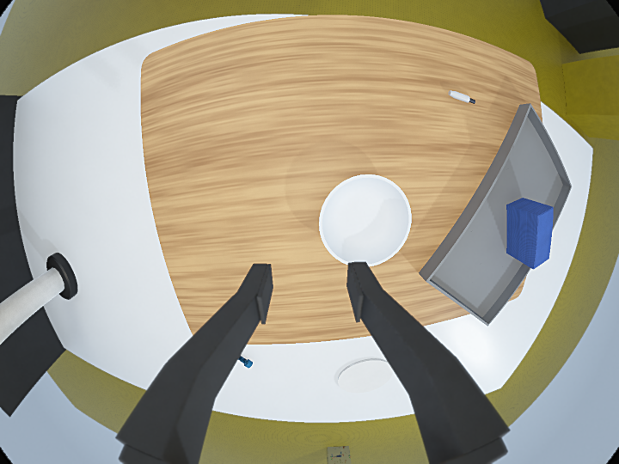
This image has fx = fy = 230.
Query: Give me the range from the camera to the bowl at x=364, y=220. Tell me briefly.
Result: About 24 cm from the camera.
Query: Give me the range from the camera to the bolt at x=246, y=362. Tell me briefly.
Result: About 29 cm from the camera.
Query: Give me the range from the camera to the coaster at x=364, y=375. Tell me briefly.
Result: About 31 cm from the camera.
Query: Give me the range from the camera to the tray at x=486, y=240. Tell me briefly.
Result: About 25 cm from the camera.
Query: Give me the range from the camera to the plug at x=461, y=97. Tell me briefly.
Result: About 19 cm from the camera.
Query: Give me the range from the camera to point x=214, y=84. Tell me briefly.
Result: About 20 cm from the camera.
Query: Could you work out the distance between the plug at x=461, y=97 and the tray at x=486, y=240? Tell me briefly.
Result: Looks like 18 cm.
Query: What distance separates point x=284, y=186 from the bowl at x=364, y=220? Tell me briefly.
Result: They're about 9 cm apart.
